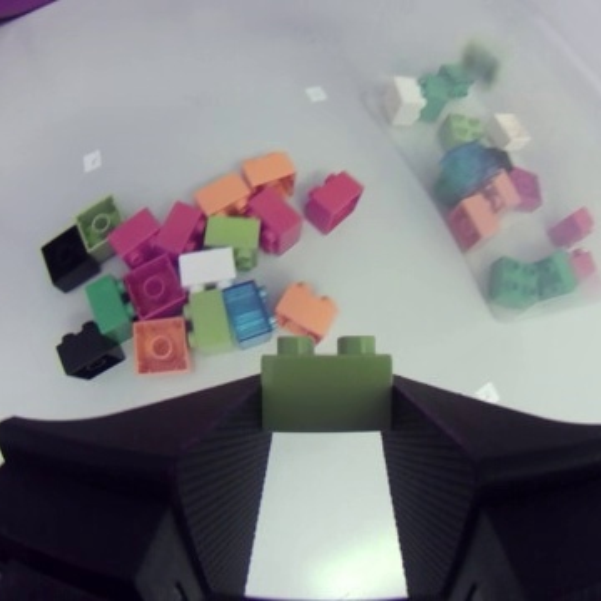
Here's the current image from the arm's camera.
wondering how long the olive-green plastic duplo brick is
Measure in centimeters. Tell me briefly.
3.3 cm or so.
